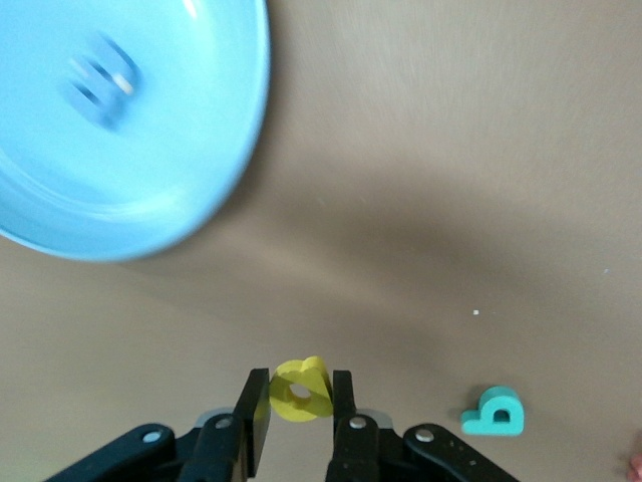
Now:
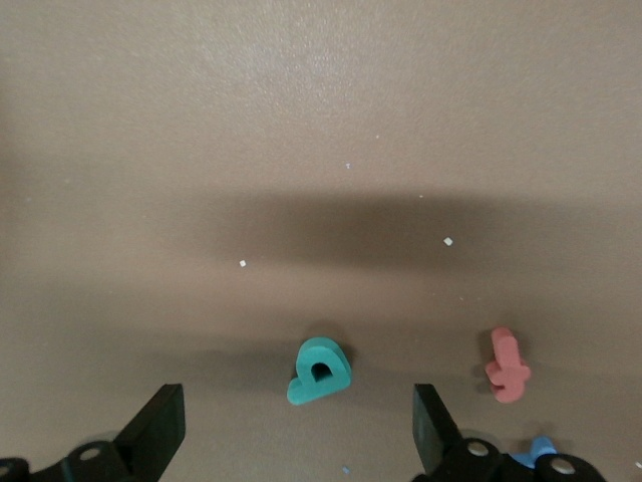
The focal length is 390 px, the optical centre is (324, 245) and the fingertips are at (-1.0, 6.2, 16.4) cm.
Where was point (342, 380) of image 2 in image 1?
[515, 428]
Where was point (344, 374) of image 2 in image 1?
[519, 424]
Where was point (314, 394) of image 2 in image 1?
[486, 430]
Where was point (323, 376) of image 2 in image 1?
[500, 421]
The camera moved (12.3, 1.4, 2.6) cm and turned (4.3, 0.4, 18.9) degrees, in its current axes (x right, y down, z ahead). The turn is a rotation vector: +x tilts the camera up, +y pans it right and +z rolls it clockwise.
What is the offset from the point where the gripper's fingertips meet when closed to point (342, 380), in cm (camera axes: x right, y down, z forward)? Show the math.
Match in image 1: (515, 428)
Lens distortion: small
Without the rotation = (515, 428) rotated by (-4.3, -0.4, -18.9) degrees = (573, 389)
Parallax in x = 573 - 342 = 231 px
Pixels from centre = 573 - 324 = 249 px
Depth = (focal length × move right - pixels from centre × move ahead) / parallax = (390 × 12.3 - 249 × 2.6) / 231 = (4797 - 647.4) / 231 = 4149.6 / 231 = 18.0 cm
Right of the camera = (x - centre x) × depth / focal length = (342 - 324) × 18.0 / 390 = 0.8 cm
Down from the camera = (y - centre y) × depth / focal length = (380 - 245) × 18.0 / 390 = 6.2 cm
Offset = (right, down, depth) - fingertips = (0.8, 6.2, 18.0) - (-1.0, 6.2, 16.4) = (1.8, 0.0, 1.6) cm
Between the fingers? no
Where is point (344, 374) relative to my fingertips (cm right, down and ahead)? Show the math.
Match in image 1: (519, 424)
Lens distortion: small
Without the rotation = (519, 424) rotated by (-4.3, -0.4, -18.9) degrees = (575, 384)
Parallax in x = 575 - 344 = 231 px
Pixels from centre = 575 - 324 = 251 px
Depth = (focal length × move right - pixels from centre × move ahead) / parallax = (390 × 12.3 - 251 × 2.6) / 231 = (4797 - 652.6) / 231 = 4144.4 / 231 = 17.9 cm
Right of the camera = (x - centre x) × depth / focal length = (344 - 324) × 17.9 / 390 = 0.9 cm
Down from the camera = (y - centre y) × depth / focal length = (374 - 245) × 17.9 / 390 = 5.9 cm
Offset = (right, down, depth) - fingertips = (0.9, 5.9, 17.9) - (-1.0, 6.2, 16.4) = (1.9, -0.3, 1.5) cm
Between the fingers? no
